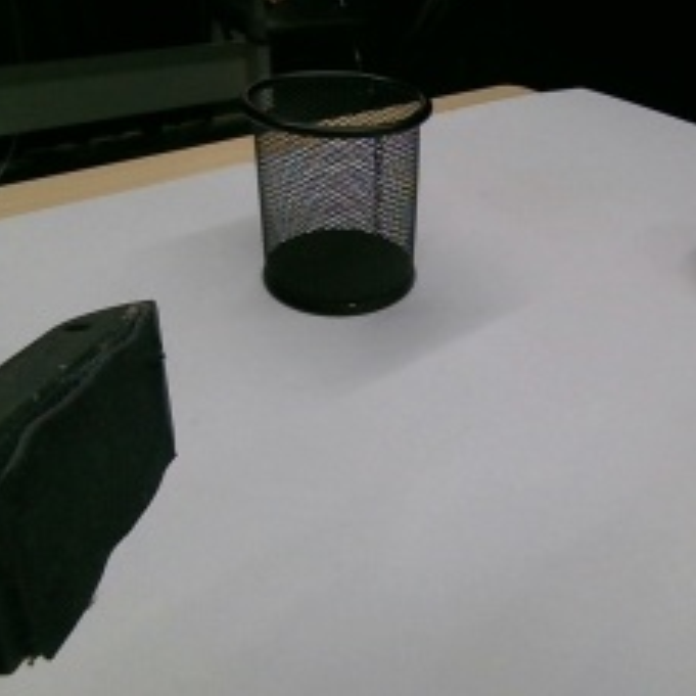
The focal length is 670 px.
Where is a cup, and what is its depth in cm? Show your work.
Pixel: (341, 274)
Edges: (337, 72), (337, 314)
Apparent span = 314 - 72 = 242 px
Real span ≈ 12.8 cm
Depth = focal length × real span / apparent span = 670 × 12.8 / 242 = 35.4 cm
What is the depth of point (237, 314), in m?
0.336
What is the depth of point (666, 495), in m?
0.258
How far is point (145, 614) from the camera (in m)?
0.204
